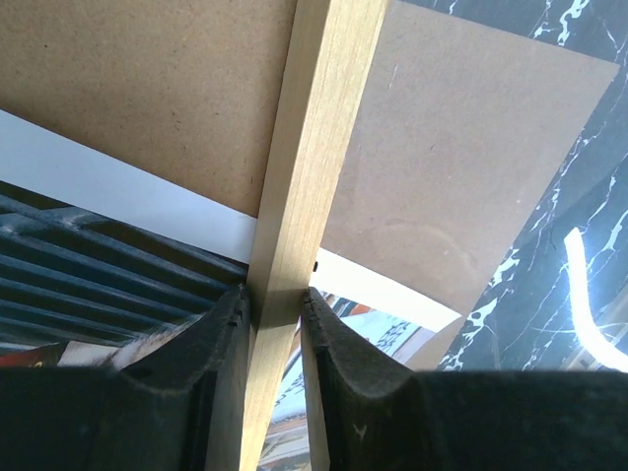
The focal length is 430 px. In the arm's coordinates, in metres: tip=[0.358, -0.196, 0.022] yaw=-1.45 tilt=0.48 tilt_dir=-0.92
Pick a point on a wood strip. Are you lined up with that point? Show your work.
Wood strip: pixel (336, 27)
Going straight down, the gripper lands at: (274, 291)
Gap right in the picture ≈ 0.012 m
Gap up in the picture ≈ 0.084 m
Picture right, in the arm's axes = (cos(yaw), sin(yaw)) = (cos(-1.45), sin(-1.45)) = (0.121, -0.993)
Picture up, in the arm's axes = (-sin(yaw), cos(yaw)) = (0.993, 0.121)
Move = gap right × picture right + gap up × picture up = 0.012 × (0.121, -0.993) + 0.084 × (0.993, 0.121) = (0.085, -0.002) m
Goal = tip + move = (0.358, -0.196) + (0.085, -0.002) = (0.443, -0.198) m
Distance to move = √(0.085² + (-0.002)²) = 0.085 m
Lined up (within 0.02 m)? 0.085 ≥ 0.02, so no
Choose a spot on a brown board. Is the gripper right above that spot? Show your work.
Brown board: pixel (478, 102)
Going straight down, the gripper lands at: (274, 291)
Gap right in the picture ≈ 0.078 m
Gap up in the picture ≈ 0.054 m
Picture right, in the arm's axes = (cos(yaw), sin(yaw)) = (cos(-1.45), sin(-1.45)) = (0.121, -0.993)
Picture up, in the arm's axes = (-sin(yaw), cos(yaw)) = (0.993, 0.121)
Move = gap right × picture right + gap up × picture up = 0.078 × (0.121, -0.993) + 0.054 × (0.993, 0.121) = (0.063, -0.071) m
Goal = tip + move = (0.358, -0.196) + (0.063, -0.071) = (0.421, -0.267) m
Distance to move = √(0.063² + (-0.071)²) = 0.095 m
Lined up (within 0.02 m)? 0.095 ≥ 0.02, so no
